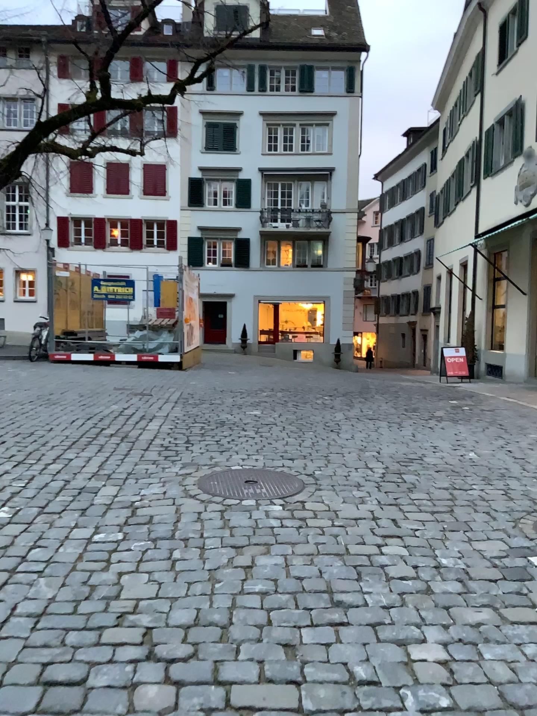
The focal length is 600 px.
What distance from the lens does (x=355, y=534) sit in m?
3.37

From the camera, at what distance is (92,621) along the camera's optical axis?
2.43m

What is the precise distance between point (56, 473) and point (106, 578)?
1796 millimetres

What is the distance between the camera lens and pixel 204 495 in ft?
13.2

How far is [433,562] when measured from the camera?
3.03 meters

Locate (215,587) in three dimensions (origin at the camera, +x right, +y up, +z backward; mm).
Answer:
(-238, -1085, -2723)

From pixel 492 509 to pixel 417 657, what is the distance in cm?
185

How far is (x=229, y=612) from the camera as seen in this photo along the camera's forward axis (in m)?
2.51

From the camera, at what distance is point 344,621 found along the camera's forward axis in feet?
8.06

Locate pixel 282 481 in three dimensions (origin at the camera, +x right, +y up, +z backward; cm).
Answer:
(11, -96, -435)

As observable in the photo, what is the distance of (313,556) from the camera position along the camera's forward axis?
3.06m

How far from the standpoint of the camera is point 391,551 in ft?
10.3

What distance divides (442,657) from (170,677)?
1007mm

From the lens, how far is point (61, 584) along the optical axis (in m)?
2.73

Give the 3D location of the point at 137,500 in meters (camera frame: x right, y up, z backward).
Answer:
(-0.85, -0.98, -3.86)
